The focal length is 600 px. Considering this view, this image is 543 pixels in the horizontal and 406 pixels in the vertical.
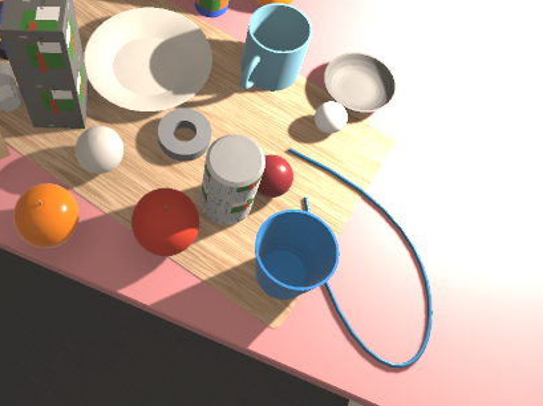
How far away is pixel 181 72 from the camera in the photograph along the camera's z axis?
83.8 centimetres

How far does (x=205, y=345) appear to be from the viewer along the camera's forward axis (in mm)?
1590

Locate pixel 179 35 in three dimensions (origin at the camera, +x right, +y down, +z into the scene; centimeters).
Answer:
(-13.2, -24.5, 85.5)

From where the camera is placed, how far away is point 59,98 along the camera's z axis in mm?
712

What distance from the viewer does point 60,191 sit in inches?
26.72

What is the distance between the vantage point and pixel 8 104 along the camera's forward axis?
0.76 m

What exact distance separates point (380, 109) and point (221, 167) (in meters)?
0.29

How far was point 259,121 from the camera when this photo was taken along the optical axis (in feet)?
2.73

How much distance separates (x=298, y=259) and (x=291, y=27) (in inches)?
12.76

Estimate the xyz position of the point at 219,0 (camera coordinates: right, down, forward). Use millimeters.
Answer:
(-74, -296, 861)

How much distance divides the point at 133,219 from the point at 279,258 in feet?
0.61

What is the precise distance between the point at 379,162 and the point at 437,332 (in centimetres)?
22.4

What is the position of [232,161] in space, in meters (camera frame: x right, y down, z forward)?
(-0.042, -0.046, 0.663)

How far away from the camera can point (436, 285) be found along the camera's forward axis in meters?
0.78

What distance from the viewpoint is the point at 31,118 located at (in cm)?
75.0

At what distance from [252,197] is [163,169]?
14.1 centimetres

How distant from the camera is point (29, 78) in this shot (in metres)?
0.67
